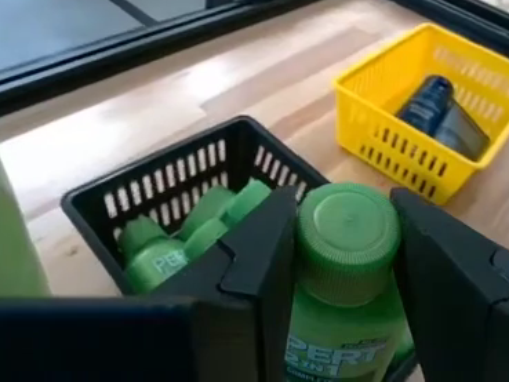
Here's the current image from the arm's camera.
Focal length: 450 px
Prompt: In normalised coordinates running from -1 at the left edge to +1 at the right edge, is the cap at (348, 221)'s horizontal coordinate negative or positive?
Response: Positive

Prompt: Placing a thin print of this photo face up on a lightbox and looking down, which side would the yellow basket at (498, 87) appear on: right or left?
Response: Right

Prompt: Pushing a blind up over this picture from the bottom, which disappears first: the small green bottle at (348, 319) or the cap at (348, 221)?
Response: The small green bottle

